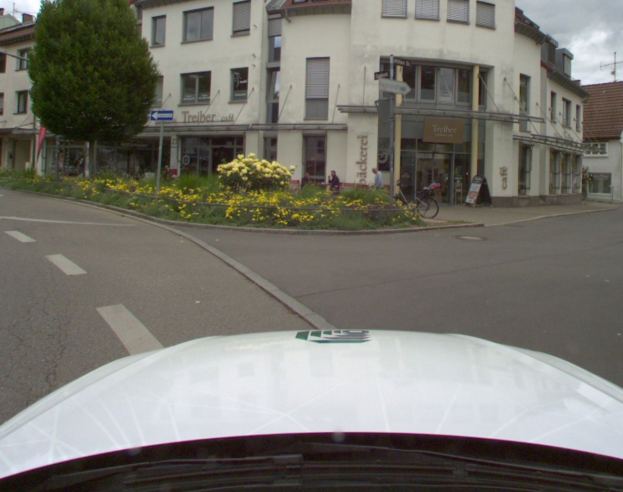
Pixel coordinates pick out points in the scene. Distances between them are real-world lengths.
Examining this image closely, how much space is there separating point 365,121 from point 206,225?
35.1 ft

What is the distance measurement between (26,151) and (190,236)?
29.5 m

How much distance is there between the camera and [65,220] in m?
10.8

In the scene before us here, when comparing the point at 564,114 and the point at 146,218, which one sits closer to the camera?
the point at 146,218

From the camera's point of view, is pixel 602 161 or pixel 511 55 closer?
pixel 511 55

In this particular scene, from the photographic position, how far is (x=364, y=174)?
61.5ft

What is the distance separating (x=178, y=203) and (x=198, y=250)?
4454 mm

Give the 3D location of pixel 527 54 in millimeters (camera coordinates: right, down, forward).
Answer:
(10573, -9098, 20242)

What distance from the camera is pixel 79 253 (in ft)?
24.0

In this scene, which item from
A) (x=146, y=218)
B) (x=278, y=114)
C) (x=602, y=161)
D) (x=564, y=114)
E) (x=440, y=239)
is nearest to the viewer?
(x=440, y=239)

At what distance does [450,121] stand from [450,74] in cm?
464

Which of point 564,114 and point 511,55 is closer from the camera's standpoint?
point 511,55

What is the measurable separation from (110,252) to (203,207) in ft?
12.2

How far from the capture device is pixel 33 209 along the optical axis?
12906 millimetres

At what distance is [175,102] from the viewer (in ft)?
74.0

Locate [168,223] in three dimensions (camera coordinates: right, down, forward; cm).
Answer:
(-319, -53, 1025)

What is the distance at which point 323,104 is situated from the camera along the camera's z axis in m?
19.1

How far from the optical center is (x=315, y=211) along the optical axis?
410 inches

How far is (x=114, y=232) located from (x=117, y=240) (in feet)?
3.78

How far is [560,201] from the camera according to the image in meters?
25.0

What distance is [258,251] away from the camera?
730 cm

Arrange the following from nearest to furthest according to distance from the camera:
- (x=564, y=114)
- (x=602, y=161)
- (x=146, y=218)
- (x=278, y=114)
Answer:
(x=146, y=218) < (x=278, y=114) < (x=564, y=114) < (x=602, y=161)

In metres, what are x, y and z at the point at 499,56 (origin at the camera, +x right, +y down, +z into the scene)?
(8.48, -8.33, 18.77)
